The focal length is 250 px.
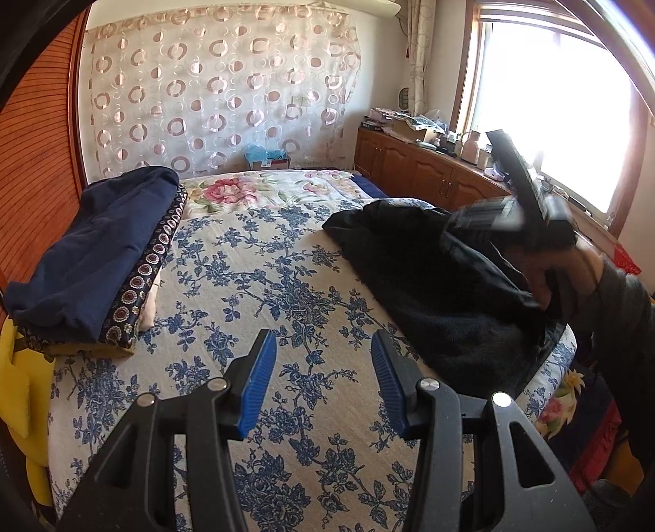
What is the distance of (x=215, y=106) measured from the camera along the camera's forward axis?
1.427 meters

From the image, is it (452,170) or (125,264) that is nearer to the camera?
(125,264)

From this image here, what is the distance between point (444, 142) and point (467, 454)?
6.314 feet

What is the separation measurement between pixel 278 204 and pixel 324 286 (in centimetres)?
80.8

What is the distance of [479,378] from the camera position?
7.01 inches

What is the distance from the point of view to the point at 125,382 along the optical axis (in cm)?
14.8

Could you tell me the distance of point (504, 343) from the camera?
0.209 m

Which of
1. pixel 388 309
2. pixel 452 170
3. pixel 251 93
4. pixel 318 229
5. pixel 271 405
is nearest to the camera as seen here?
pixel 271 405

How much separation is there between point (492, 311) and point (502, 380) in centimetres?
8.9

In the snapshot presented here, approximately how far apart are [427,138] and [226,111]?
1.475 meters

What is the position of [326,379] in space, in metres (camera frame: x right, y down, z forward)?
(0.001, 0.089, 0.194)

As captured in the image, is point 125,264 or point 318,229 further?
point 318,229

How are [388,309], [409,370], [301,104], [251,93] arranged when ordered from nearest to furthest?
1. [409,370]
2. [388,309]
3. [251,93]
4. [301,104]

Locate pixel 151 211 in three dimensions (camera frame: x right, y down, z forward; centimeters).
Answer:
(-20.0, -6.8, 23.1)

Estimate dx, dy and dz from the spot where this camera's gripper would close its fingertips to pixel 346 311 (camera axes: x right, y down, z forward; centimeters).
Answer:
(2.2, 0.7, 12.6)

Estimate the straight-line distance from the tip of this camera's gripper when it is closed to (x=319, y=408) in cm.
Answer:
8.2

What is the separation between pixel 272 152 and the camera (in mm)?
1786

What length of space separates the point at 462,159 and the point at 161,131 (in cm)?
215.4

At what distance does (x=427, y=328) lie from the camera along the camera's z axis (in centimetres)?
23.0

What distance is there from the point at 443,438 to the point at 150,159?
213.2cm

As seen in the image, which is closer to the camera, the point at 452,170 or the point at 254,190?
the point at 254,190

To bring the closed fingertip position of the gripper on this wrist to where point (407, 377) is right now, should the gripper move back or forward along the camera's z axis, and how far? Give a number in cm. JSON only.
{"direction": "back", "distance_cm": 5.2}

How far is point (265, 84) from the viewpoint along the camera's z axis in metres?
1.468

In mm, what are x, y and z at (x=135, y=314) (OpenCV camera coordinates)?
(-156, 36, 159)

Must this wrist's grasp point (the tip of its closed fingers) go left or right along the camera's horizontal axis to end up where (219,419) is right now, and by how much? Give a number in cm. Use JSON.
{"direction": "left", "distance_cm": 3.2}

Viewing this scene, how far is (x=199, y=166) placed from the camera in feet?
5.445

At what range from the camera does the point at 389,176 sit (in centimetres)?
183.0
